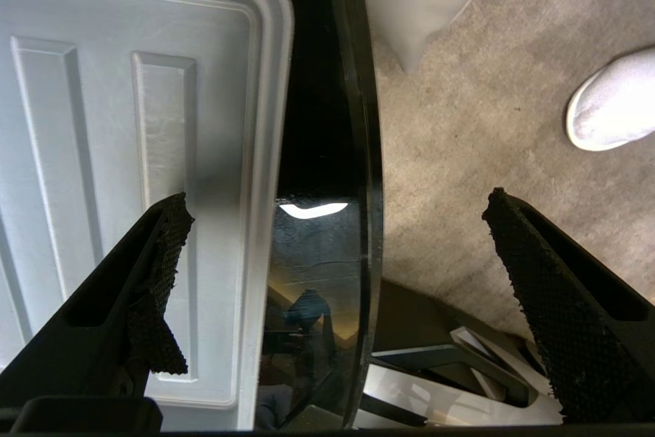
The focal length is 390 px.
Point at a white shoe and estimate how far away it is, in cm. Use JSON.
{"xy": [628, 103], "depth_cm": 48.4}
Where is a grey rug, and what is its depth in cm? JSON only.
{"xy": [458, 151], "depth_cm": 55.2}
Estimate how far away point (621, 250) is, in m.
0.619
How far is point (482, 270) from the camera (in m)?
0.642
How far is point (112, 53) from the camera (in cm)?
10.7
